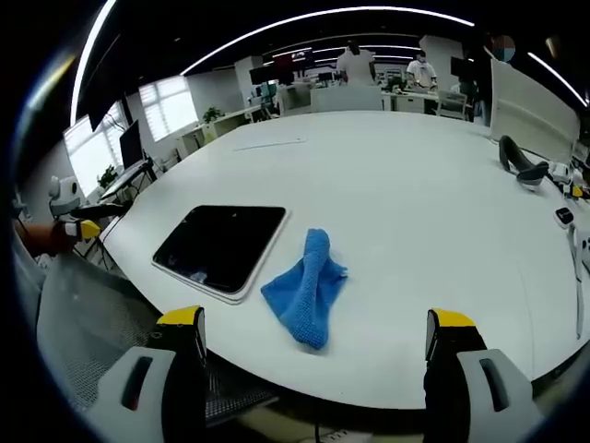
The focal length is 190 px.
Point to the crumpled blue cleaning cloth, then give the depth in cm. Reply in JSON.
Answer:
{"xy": [308, 288], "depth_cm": 16.0}

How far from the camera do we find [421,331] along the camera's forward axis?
0.131 meters

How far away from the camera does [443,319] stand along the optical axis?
2.88 inches

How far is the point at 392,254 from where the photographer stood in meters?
0.204

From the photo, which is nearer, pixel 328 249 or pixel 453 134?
pixel 328 249

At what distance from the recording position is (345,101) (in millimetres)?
1012

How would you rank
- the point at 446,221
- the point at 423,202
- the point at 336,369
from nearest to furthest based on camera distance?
the point at 336,369, the point at 446,221, the point at 423,202

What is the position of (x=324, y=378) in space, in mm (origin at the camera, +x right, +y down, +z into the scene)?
(16, 126, 121)

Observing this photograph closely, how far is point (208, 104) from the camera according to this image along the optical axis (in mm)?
4087

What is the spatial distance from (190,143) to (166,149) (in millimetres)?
666

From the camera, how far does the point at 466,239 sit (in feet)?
0.623

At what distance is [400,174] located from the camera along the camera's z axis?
1.100ft

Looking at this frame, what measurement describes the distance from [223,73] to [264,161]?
5.937 m

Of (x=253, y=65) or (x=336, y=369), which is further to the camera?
(x=253, y=65)

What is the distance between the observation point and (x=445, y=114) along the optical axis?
210.0cm

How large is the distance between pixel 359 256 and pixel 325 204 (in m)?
0.114

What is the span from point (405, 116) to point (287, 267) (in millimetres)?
980

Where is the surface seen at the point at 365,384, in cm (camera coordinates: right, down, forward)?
(4.8, 12.8, 11.0)
